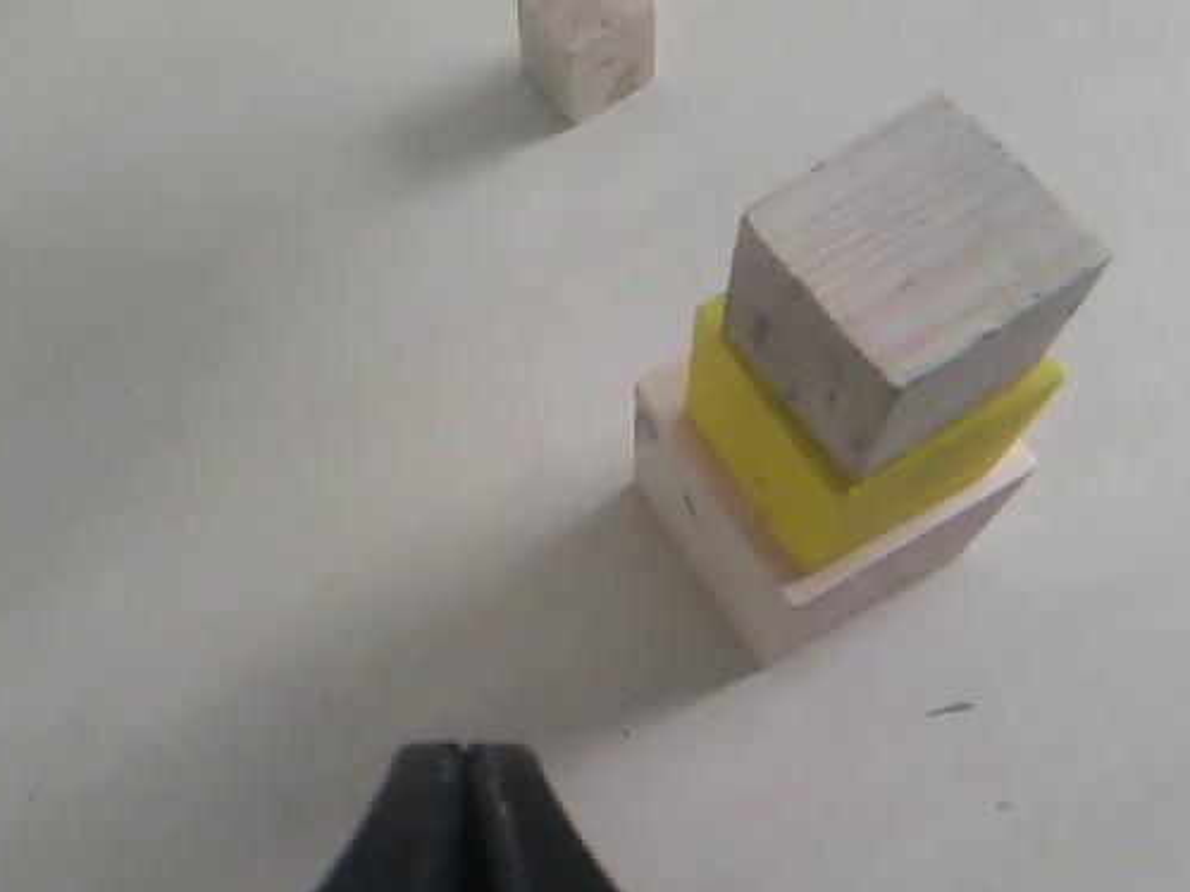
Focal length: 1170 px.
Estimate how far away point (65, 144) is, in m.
0.514
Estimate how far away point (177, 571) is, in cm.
43.5
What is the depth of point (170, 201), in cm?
49.6
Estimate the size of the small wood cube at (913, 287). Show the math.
Actual span: about 6.3 cm
Edges: (814, 171), (999, 389)
Apparent span = sqrt((999 - 814)^2 + (389 - 171)^2) = 286 px
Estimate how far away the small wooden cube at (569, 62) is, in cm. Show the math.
Actual span: about 5.3 cm
Edges: (523, 62), (654, 62)
Apparent span = 654 - 523 = 131 px
Depth = focal length * actual span / apparent span = 1170 * 5.3 / 131 = 47.3 cm
